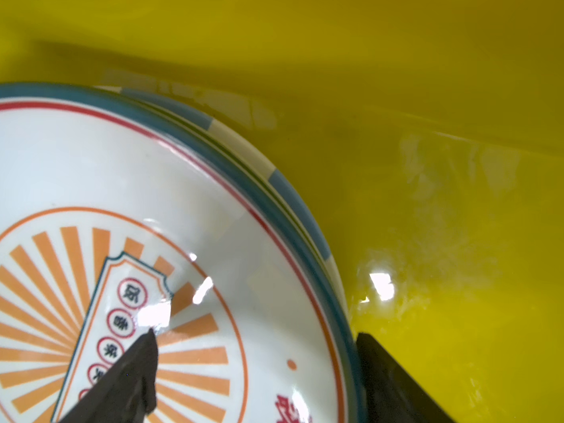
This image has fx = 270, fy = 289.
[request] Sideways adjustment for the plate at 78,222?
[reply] 6.3 centimeters to the left to line up with the plate at 78,222.
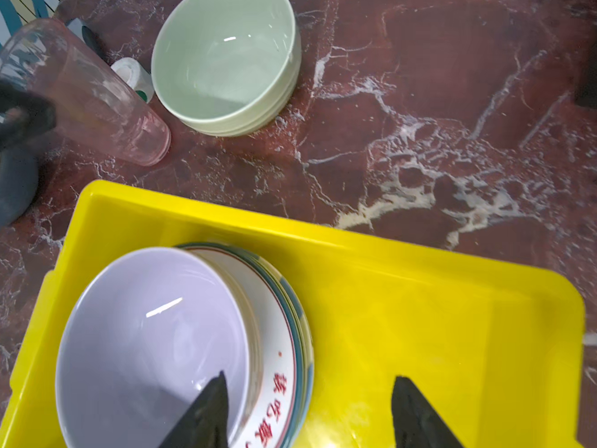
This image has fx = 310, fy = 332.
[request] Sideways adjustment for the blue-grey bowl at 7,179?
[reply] 34.5 centimeters to the left to line up with the blue-grey bowl at 7,179.
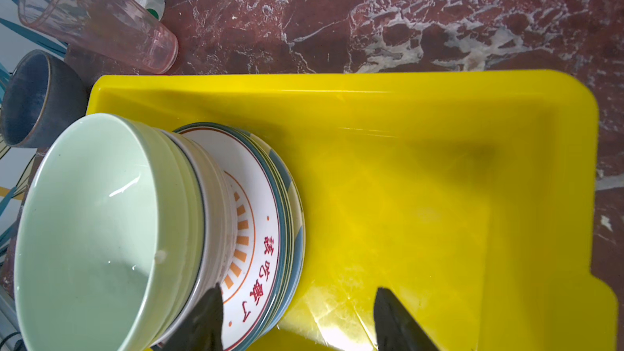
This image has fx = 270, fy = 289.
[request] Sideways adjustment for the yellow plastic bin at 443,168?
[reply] 11.8 centimeters to the right to line up with the yellow plastic bin at 443,168.
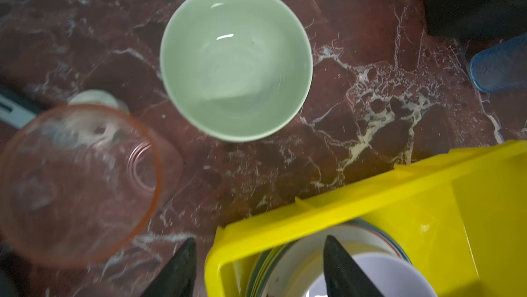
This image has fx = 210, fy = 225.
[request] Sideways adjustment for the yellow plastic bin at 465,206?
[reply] 30.0 centimeters to the right to line up with the yellow plastic bin at 465,206.
